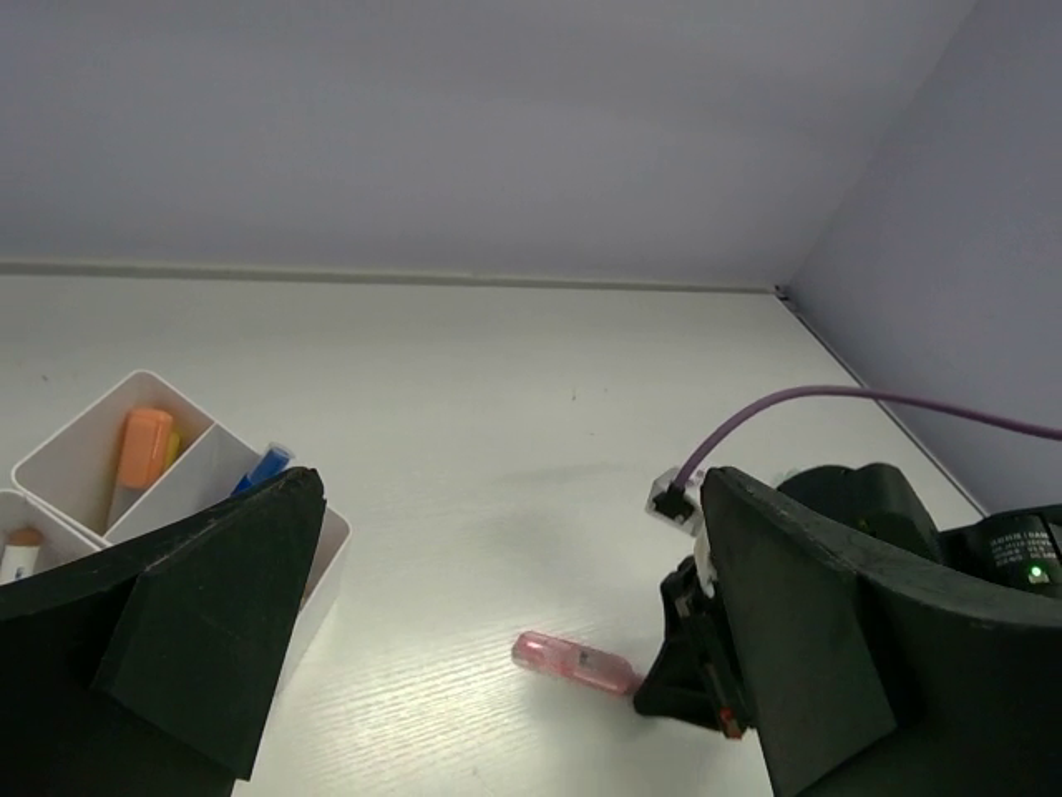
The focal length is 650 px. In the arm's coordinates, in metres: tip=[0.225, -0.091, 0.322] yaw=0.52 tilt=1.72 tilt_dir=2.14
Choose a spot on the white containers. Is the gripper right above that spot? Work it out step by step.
White containers: pixel (87, 437)
Going straight down, the gripper lands: below the image
Error right in the image ~ -0.183 m
Error up in the image ~ 0.139 m
Image right, in the arm's axes = (cos(yaw), sin(yaw)) = (cos(0.52), sin(0.52)) = (0.868, 0.497)
Image up, in the arm's axes = (-sin(yaw), cos(yaw)) = (-0.497, 0.868)
Move = error right * image right + error up * image up = -0.183 * (0.868, 0.497) + 0.139 * (-0.497, 0.868) = (-0.228, 0.030) m
Target = tip + move = (0.225, -0.091) + (-0.228, 0.030) = (-0.003, -0.061) m
Distance to move = sqrt((-0.228)**2 + 0.030**2) = 0.230 m
Lined up (within 0.02 m)? 0.230 >= 0.02, so no
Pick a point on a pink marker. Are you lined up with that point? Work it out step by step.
Pink marker: pixel (573, 663)
Going straight down, the gripper lands: below the image
Error right in the image ~ 0.127 m
Error up in the image ~ 0.123 m
Image right, in the arm's axes = (cos(yaw), sin(yaw)) = (cos(0.52), sin(0.52)) = (0.868, 0.497)
Image up, in the arm's axes = (-sin(yaw), cos(yaw)) = (-0.497, 0.868)
Move = error right * image right + error up * image up = 0.127 * (0.868, 0.497) + 0.123 * (-0.497, 0.868) = (0.049, 0.170) m
Target = tip + move = (0.225, -0.091) + (0.049, 0.170) = (0.274, 0.079) m
Distance to move = sqrt(0.049**2 + 0.170**2) = 0.177 m
Lined up (within 0.02 m)? 0.177 >= 0.02, so no
